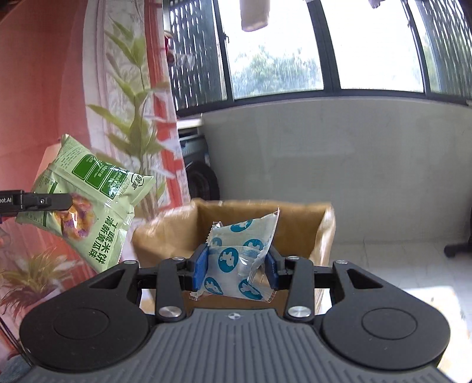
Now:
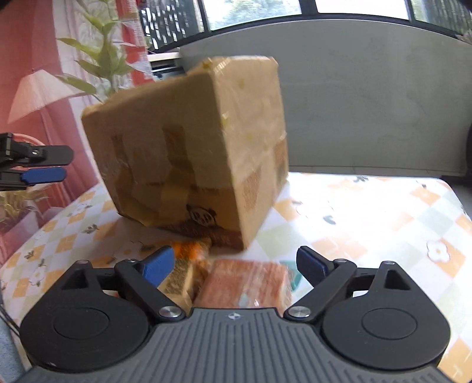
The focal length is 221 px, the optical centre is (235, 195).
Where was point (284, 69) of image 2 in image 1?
[305, 149]
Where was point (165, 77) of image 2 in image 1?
[187, 147]
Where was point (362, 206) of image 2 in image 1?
hidden
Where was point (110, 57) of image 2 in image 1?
[141, 134]
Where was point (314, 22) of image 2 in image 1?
[336, 99]
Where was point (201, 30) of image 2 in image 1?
[224, 97]
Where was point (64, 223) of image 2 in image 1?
hidden
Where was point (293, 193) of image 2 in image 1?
hidden
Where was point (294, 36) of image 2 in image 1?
[317, 115]
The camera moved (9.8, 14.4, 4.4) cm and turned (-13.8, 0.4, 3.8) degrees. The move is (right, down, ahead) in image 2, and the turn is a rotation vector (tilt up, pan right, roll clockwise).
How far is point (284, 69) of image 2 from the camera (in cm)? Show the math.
In image 1: (305, 149)
Lens distortion: too large to triangulate
Estimated depth ≈ 116.1 cm
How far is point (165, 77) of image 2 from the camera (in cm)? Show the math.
In image 1: (187, 147)
Lens distortion: too large to triangulate
Estimated depth ≈ 116.9 cm
